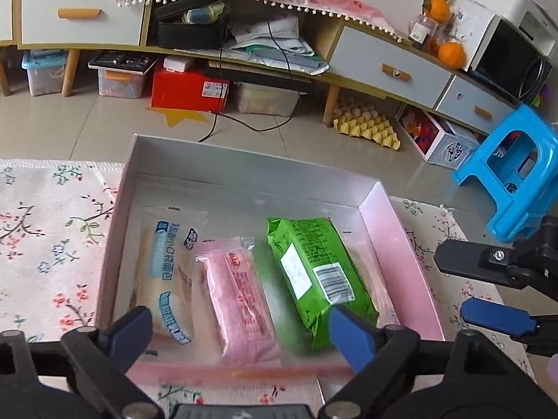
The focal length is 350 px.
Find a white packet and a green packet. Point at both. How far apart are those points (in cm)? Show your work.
White packet: at (170, 232), depth: about 24.5 cm
Green packet: at (321, 276), depth: about 23.3 cm
Offset across the image: about 11.1 cm
Depth offset = 24.5 - 23.3 = 1.2 cm
Straight-line distance = sqrt(offset across the image^2 + depth offset^2) = sqrt(11.1^2 + 1.2^2) = 11.2 cm
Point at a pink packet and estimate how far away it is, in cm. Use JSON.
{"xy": [234, 287], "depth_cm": 22.7}
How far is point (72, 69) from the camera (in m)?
0.856
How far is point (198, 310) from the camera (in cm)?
21.6
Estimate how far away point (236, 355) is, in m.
0.199
